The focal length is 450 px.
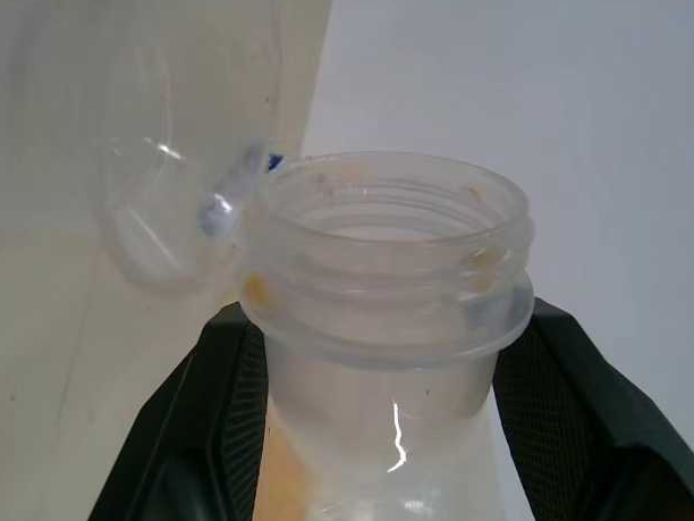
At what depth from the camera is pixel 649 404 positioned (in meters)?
0.06

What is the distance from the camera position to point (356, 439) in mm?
90

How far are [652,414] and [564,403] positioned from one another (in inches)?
0.43

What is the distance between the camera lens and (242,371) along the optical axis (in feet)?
0.22

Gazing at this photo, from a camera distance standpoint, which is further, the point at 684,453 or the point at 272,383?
the point at 272,383

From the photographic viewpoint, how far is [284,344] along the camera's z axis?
7.5 centimetres

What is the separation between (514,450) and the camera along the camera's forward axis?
0.08 metres

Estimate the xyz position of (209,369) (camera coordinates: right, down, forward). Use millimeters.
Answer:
(-21, 16, 66)

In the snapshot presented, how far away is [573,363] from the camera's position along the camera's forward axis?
67 mm

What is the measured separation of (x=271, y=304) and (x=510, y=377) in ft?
0.14

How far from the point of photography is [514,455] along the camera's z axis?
0.08 m

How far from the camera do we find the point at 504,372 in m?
0.08

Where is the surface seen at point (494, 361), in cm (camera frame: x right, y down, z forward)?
(2.7, 1.8, 8.1)

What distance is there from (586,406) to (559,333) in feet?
0.05

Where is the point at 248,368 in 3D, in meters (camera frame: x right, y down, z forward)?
(-0.016, 0.017, 0.071)

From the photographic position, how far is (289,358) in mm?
76

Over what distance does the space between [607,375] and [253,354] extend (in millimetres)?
54

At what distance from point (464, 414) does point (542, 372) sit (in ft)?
0.08
